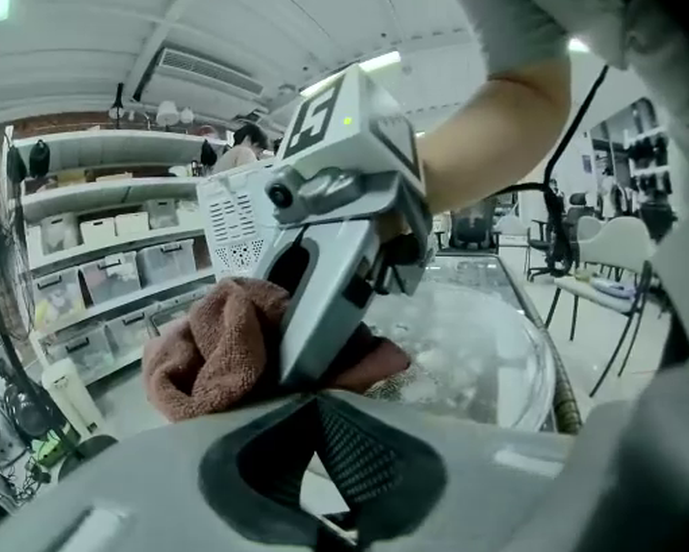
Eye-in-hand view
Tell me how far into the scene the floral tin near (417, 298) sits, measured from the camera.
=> floral tin not visible
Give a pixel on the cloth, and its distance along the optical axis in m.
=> (211, 354), 0.090 metres
